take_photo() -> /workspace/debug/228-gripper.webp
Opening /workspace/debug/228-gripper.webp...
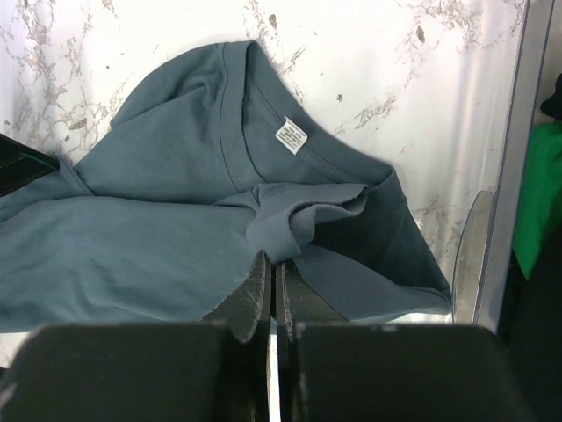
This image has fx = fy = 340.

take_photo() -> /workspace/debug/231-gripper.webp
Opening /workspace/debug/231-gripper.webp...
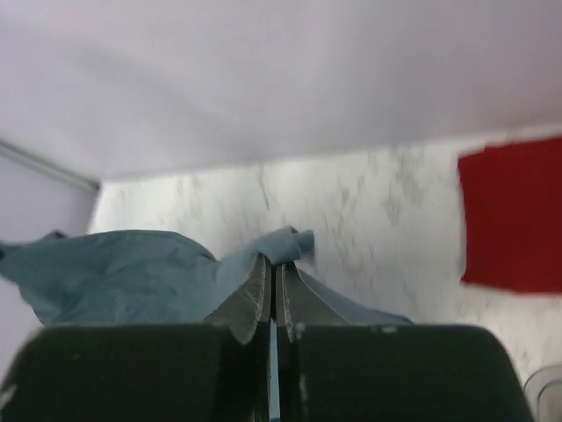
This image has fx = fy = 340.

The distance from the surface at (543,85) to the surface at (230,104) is 40.9 cm.
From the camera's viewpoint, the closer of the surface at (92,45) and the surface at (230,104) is the surface at (92,45).
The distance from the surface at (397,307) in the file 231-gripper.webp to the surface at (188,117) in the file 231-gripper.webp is 44.5 cm.
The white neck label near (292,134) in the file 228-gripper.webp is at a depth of 30.8 cm.
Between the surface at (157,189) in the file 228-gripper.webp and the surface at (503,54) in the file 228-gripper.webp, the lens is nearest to the surface at (503,54) in the file 228-gripper.webp.
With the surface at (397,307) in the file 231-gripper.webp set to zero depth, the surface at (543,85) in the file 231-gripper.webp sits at -8.5 cm.
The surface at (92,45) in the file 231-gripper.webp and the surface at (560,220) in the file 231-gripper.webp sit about 60.7 cm from each other.
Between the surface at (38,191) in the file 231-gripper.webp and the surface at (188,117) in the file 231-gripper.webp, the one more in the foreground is the surface at (188,117) in the file 231-gripper.webp.
